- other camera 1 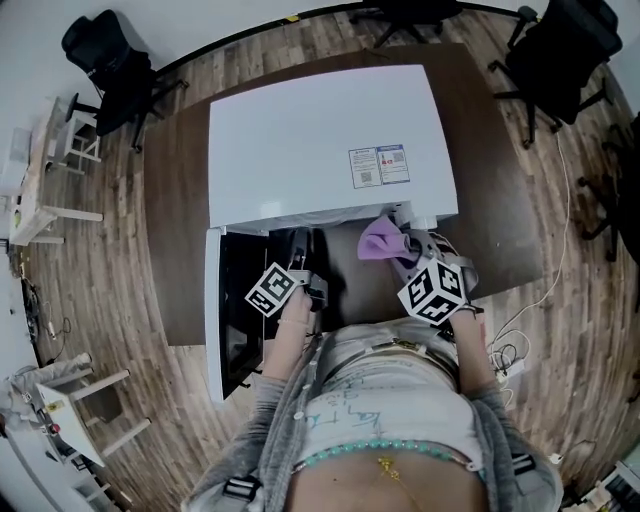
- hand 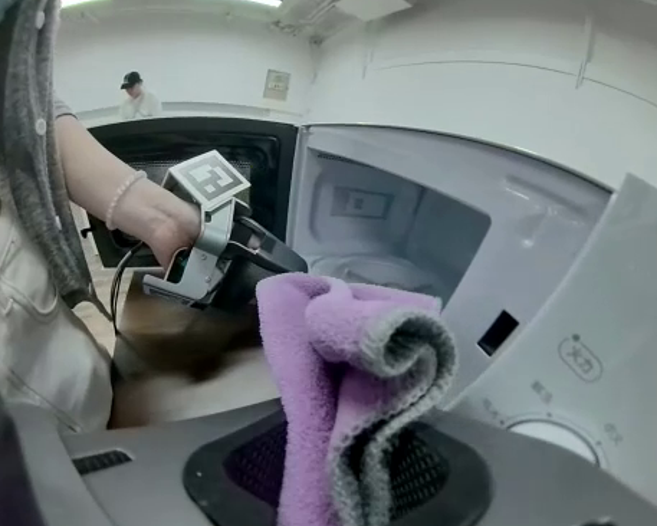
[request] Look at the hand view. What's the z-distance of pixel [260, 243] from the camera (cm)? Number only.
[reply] 24
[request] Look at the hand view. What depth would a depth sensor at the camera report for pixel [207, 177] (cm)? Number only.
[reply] 21
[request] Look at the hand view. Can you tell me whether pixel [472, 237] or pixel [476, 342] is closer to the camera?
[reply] pixel [476, 342]
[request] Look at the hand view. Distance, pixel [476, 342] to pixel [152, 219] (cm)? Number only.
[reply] 27
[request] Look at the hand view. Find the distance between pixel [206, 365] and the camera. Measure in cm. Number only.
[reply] 23
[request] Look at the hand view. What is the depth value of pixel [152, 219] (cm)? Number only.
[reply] 18
